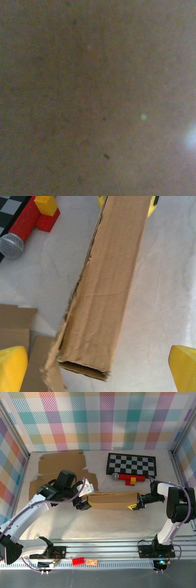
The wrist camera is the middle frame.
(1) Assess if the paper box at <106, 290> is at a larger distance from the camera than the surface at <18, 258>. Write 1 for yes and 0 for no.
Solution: 0
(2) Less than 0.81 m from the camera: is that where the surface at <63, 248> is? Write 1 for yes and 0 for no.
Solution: 1
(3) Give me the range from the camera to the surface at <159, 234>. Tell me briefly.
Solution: Approximately 0.36 m.
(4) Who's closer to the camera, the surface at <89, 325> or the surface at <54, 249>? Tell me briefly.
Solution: Going with the surface at <89, 325>.
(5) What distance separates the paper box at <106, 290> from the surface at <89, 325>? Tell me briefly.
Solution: That's roughly 0.04 m.
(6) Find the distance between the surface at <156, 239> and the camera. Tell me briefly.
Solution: About 0.35 m.
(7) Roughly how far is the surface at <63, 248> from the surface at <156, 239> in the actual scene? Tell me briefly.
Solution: Roughly 0.21 m in a straight line.
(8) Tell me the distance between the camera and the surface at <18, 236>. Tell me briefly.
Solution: Estimated at 0.35 m.
